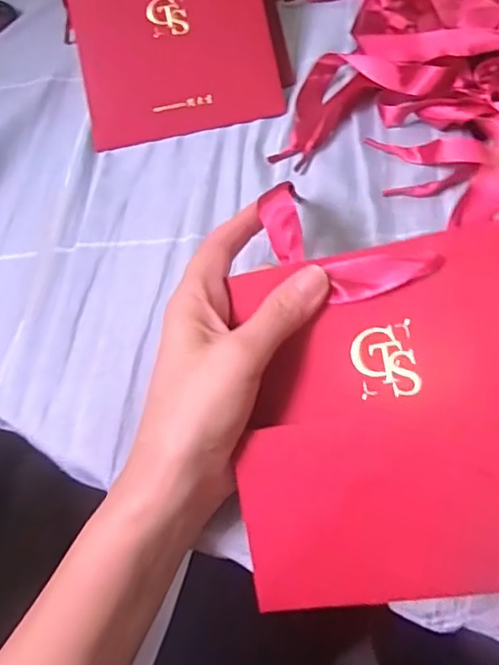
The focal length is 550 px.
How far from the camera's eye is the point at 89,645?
25.6 centimetres

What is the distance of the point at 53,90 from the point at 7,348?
0.221 meters

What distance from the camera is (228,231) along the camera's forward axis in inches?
10.86

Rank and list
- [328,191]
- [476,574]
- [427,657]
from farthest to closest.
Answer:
[427,657], [328,191], [476,574]

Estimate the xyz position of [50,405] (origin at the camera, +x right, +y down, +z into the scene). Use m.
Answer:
(-0.104, 0.035, 0.314)

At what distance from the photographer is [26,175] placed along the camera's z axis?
385 mm

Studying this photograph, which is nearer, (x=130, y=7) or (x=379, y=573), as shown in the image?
(x=379, y=573)

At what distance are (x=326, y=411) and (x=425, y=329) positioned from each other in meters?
0.055

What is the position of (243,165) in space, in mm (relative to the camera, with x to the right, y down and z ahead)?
(-4, -115, 365)

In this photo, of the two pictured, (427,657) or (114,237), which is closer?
(114,237)

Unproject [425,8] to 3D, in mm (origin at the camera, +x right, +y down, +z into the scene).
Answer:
(129, -237, 362)

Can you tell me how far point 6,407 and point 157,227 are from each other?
0.131 m

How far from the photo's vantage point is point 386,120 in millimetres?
362

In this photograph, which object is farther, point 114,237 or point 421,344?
point 114,237

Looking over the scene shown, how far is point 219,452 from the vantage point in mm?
237

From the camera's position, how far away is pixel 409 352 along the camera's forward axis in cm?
24.1

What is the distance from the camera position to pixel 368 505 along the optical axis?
23.7 cm

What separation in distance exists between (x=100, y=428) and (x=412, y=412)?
0.159m

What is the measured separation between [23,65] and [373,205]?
1.041ft

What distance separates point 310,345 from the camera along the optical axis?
25.2 cm

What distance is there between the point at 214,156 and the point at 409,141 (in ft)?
0.442

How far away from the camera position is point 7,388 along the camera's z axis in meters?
0.323

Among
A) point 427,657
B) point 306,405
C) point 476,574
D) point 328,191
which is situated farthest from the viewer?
point 427,657
